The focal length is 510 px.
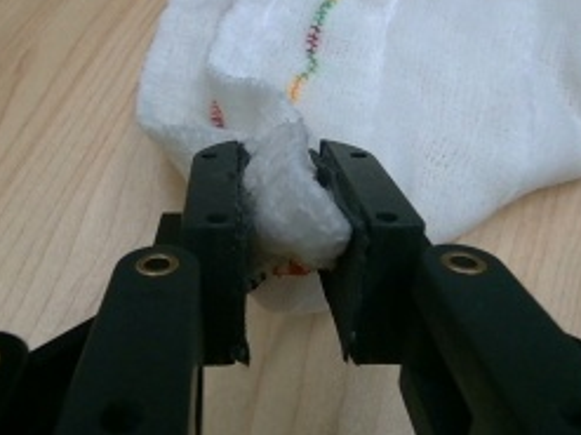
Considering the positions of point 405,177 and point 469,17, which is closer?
point 405,177

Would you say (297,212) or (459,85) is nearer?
(297,212)

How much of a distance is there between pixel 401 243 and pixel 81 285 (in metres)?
0.10

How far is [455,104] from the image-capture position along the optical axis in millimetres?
147

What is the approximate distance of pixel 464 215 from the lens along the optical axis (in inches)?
5.41

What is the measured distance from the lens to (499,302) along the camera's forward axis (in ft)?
0.23

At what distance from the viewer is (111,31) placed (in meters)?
0.18

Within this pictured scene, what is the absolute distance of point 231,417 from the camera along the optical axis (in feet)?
0.41

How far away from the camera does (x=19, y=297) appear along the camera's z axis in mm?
136

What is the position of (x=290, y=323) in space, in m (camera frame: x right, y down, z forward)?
(0.000, 0.028, 0.137)

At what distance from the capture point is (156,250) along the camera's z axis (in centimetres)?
7.6

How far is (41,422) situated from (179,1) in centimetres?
15.5

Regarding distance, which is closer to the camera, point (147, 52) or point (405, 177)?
point (405, 177)

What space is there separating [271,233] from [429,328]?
0.03 metres

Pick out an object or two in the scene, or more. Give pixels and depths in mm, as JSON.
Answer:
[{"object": "cloth", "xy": [499, 59], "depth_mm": 159}]

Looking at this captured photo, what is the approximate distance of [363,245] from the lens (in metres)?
0.08

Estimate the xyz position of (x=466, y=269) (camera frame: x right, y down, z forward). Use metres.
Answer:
(0.026, 0.008, 0.078)
